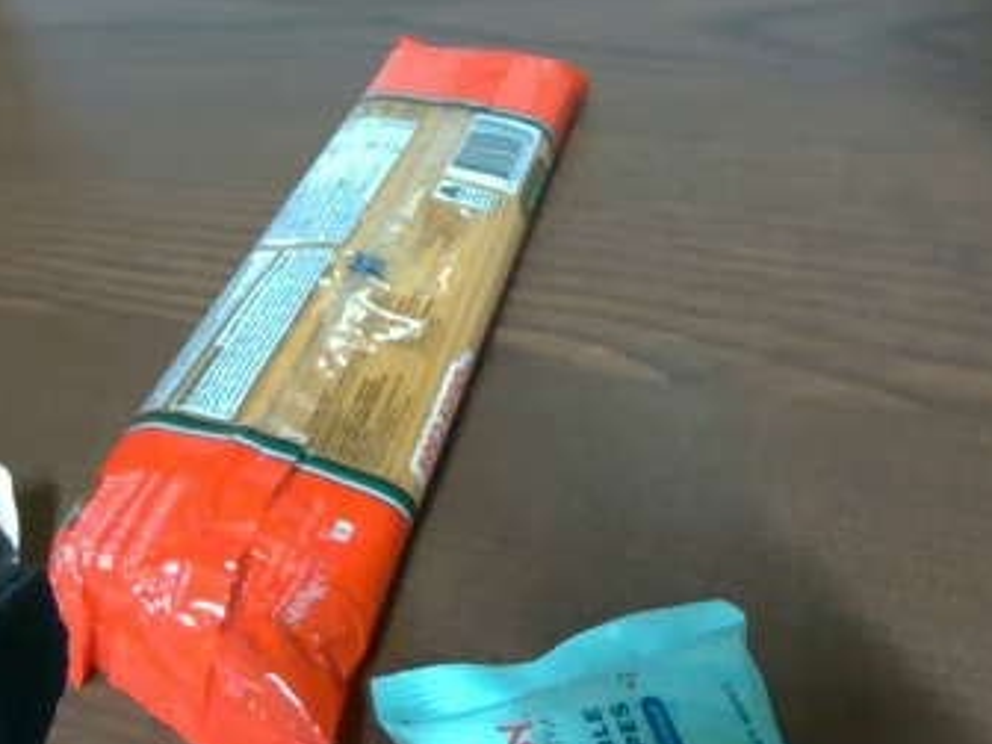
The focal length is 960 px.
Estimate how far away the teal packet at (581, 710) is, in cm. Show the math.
True span ≈ 7.9 cm
Endpoints: (379, 716), (769, 705)
Span in pixels = sqrt((769 - 379)^2 + (716 - 705)^2) = 390 px
Depth = focal length * true span / span in pixels = 960 * 7.9 / 390 = 19.4 cm
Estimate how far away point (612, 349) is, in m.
0.314
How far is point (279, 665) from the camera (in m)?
0.210
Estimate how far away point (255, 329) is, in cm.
29.0
